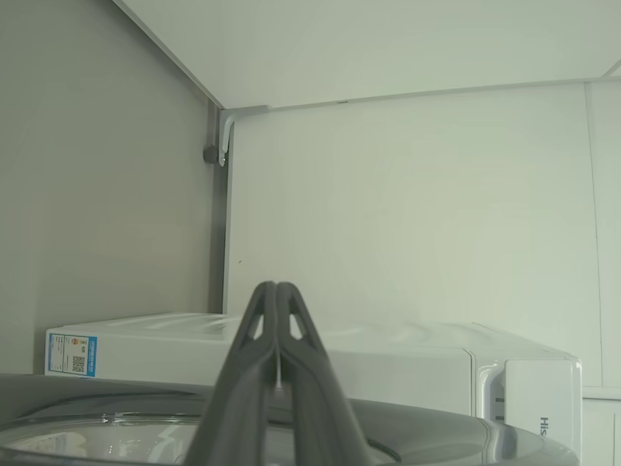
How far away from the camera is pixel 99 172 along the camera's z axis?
671mm

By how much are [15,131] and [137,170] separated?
0.284 metres

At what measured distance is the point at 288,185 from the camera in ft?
3.211

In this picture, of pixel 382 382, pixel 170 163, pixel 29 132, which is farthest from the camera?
pixel 170 163

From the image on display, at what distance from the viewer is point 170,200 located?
0.889 meters

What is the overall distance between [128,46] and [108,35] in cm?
6.5

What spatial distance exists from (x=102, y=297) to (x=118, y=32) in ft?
1.914

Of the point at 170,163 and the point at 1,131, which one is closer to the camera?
the point at 1,131

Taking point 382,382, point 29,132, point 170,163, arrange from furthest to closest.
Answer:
1. point 170,163
2. point 29,132
3. point 382,382

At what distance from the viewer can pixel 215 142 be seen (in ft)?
3.451

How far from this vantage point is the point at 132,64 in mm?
783

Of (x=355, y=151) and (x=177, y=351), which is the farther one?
(x=355, y=151)

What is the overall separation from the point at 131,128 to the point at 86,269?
337mm

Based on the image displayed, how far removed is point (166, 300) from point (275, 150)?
492 millimetres

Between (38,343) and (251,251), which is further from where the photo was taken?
(251,251)

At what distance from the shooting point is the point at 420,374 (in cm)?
41.5

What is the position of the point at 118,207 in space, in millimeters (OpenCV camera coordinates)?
(-401, -53, 716)

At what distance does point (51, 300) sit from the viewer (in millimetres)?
552

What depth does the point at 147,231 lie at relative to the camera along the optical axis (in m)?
0.795

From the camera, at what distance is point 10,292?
48.6cm

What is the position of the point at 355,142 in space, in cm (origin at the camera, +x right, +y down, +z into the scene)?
(11.8, -23.3, 95.0)

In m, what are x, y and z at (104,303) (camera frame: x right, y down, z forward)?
(-0.398, 0.138, 0.662)

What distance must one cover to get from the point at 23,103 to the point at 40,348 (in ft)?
1.315
